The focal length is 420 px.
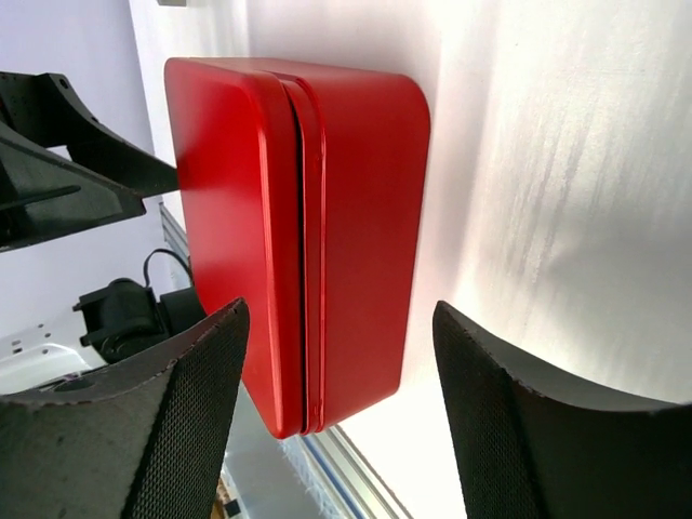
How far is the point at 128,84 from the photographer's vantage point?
2.222 ft

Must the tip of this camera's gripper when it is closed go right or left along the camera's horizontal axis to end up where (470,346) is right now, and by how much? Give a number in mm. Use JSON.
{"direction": "right", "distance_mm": 33}

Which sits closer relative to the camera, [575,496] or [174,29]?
[575,496]

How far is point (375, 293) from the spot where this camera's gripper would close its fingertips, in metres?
0.05

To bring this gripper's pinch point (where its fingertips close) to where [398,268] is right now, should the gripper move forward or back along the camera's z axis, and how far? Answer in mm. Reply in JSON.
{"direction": "forward", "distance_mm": 48}

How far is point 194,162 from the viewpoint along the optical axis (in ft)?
0.78

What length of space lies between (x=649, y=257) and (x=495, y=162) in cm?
5.9

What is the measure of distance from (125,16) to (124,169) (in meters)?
0.47

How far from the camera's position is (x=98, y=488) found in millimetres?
64

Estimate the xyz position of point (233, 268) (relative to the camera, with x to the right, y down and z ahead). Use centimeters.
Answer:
(-5.8, 0.5, 21.3)

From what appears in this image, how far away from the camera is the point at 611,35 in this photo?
11.4cm

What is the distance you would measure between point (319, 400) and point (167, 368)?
0.419 ft

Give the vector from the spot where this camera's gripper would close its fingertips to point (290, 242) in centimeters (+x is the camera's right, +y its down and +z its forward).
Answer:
(-1.9, -2.4, 1.2)

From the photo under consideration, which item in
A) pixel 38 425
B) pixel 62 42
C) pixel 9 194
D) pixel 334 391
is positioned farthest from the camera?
pixel 62 42

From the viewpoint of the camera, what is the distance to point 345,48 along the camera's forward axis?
213mm

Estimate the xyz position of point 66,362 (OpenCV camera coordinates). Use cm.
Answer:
(-29.9, 11.0, 44.5)

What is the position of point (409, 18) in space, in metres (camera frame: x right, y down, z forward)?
(0.025, -0.099, 0.173)

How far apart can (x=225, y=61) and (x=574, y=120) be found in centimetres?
17.1

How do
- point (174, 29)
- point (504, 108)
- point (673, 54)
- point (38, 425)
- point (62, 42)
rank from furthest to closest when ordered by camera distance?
point (62, 42)
point (174, 29)
point (504, 108)
point (673, 54)
point (38, 425)

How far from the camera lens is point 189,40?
16.52 inches

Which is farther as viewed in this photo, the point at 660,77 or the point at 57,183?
the point at 57,183

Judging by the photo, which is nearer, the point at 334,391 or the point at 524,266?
the point at 524,266

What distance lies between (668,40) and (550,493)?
11.0cm

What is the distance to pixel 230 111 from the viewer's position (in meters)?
0.16

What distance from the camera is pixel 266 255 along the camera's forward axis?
162 mm

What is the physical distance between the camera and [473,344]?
102mm

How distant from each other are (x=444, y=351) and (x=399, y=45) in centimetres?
13.1
